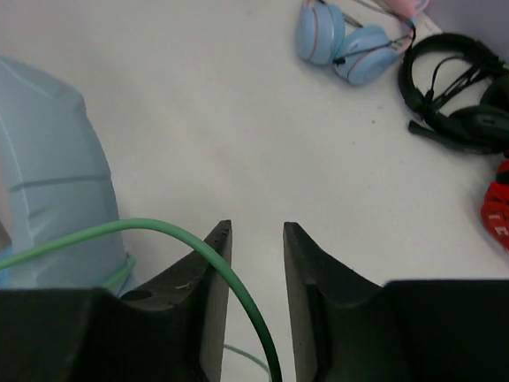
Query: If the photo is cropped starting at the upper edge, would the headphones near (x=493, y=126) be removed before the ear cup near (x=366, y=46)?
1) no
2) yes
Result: 1) no
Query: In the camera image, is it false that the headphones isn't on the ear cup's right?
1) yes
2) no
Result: 1) yes
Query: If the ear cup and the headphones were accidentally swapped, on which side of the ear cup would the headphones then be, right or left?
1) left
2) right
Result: 1) left
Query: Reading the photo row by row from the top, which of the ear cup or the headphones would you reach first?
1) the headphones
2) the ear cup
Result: 2) the ear cup
